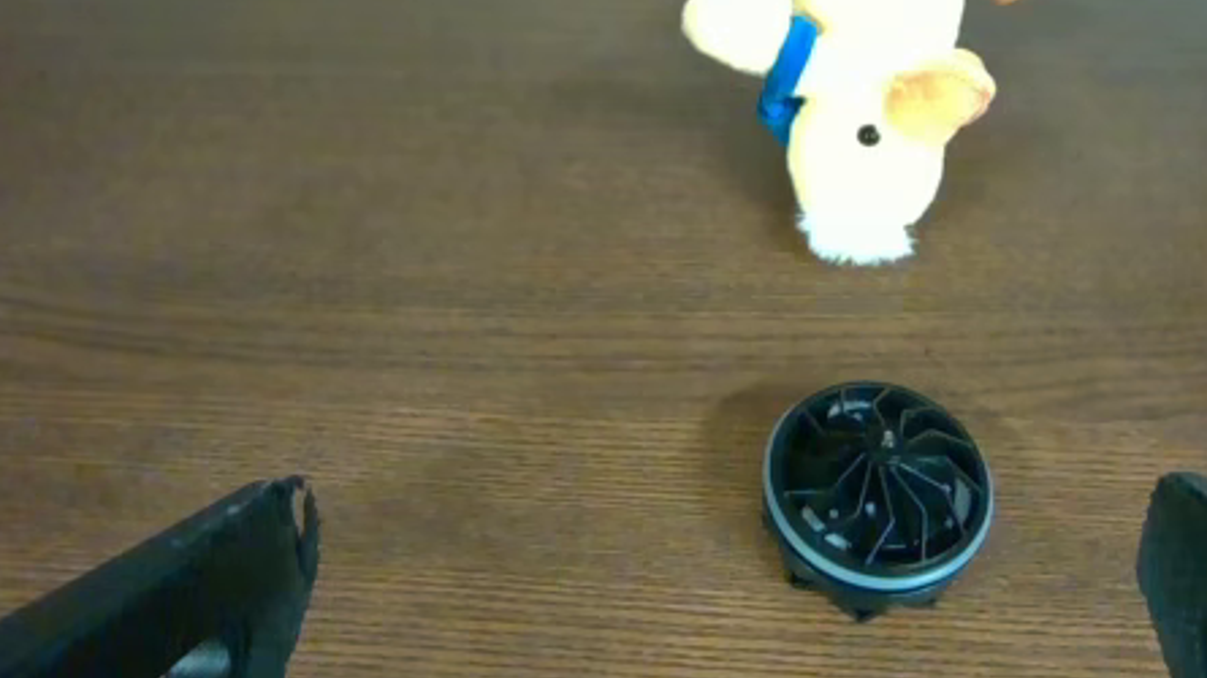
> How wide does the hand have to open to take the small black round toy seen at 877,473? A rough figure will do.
5 centimeters
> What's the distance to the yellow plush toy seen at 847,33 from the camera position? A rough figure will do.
27 centimeters
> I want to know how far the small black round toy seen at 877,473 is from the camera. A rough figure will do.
20 centimeters
